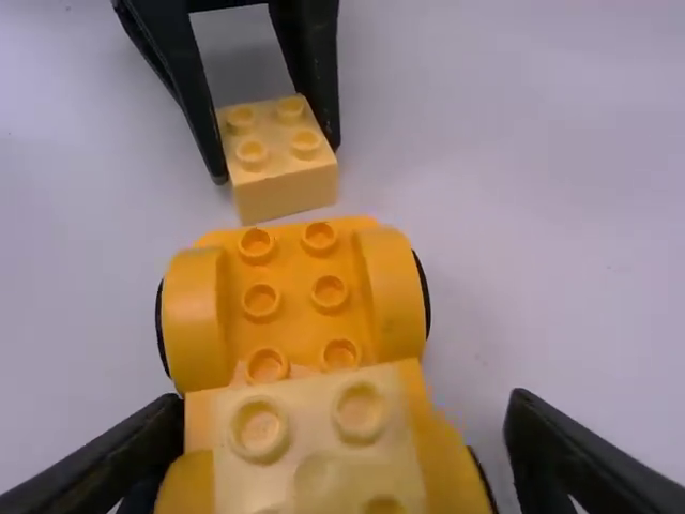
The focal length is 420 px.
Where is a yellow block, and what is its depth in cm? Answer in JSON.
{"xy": [282, 163], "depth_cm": 12.7}
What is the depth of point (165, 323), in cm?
8.6
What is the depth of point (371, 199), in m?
0.148
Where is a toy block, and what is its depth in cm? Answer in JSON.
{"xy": [268, 304], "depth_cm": 10.1}
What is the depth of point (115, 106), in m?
0.170
